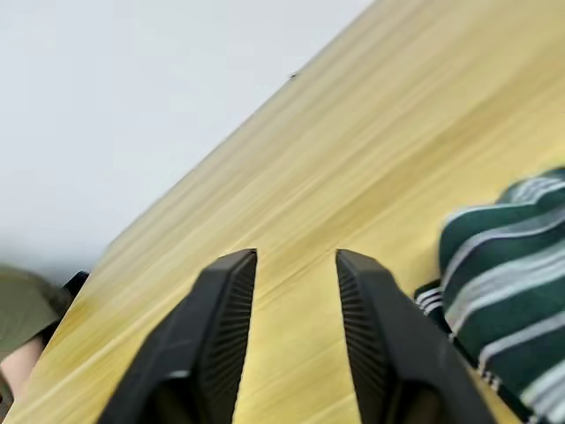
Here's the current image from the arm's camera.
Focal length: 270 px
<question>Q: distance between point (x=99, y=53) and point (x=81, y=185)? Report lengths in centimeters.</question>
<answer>31.0 centimeters</answer>
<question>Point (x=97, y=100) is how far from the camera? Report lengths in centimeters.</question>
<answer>55.4 centimeters</answer>
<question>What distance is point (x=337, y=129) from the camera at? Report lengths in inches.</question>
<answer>13.8 inches</answer>
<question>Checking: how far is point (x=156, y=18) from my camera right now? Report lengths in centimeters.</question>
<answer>48.1 centimeters</answer>
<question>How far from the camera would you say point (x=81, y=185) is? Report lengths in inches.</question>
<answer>25.9 inches</answer>
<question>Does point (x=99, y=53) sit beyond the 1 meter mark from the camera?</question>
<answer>nope</answer>
